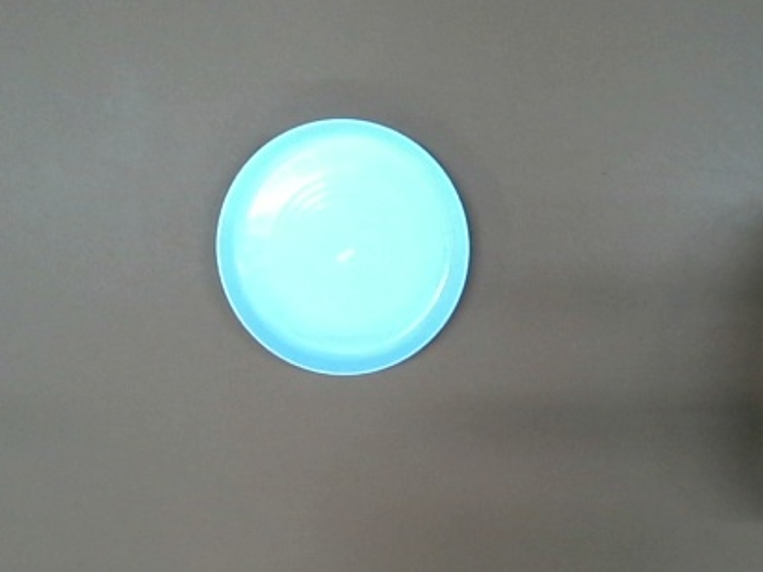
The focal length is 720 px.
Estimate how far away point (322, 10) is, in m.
0.513
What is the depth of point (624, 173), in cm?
53.1
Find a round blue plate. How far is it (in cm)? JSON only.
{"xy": [344, 236], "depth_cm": 53.7}
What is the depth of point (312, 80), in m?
0.523
